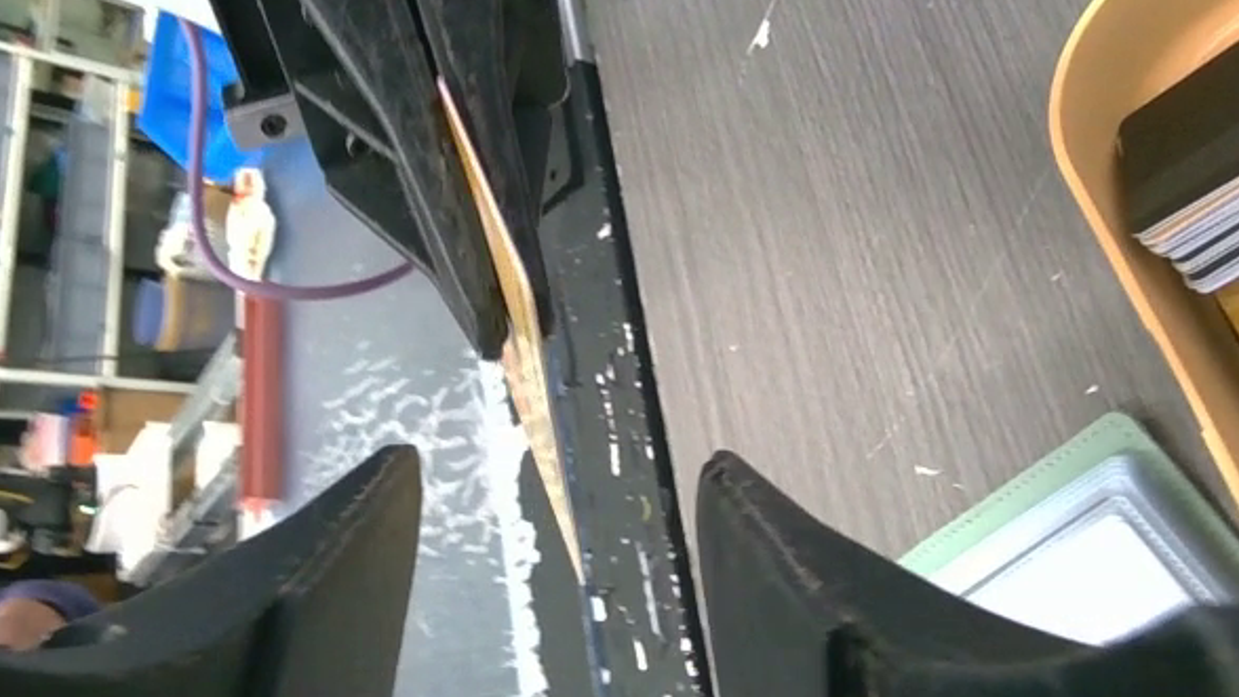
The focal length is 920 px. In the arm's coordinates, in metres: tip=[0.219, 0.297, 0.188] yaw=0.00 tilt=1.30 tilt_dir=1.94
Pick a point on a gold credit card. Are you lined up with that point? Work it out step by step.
Gold credit card: pixel (527, 333)
Spot straight below the gripper: (1029, 511)
Error right in the picture ~ -0.004 m
Error up in the picture ~ 0.023 m
Picture right, in the arm's axes = (cos(yaw), sin(yaw)) = (cos(0.00), sin(0.00)) = (1.000, 0.000)
Picture up, in the arm's axes = (-sin(yaw), cos(yaw)) = (0.000, 1.000)
Move = error right * picture right + error up * picture up = -0.004 * (1.000, 0.000) + 0.023 * (0.000, 1.000) = (-0.004, 0.023) m
New position = tip + move = (0.219, 0.297) + (-0.004, 0.023) = (0.215, 0.320) m
Distance to move = sqrt((-0.004)**2 + 0.023**2) = 0.023 m
Lined up (within 0.02 m)? 0.023 >= 0.02, so no
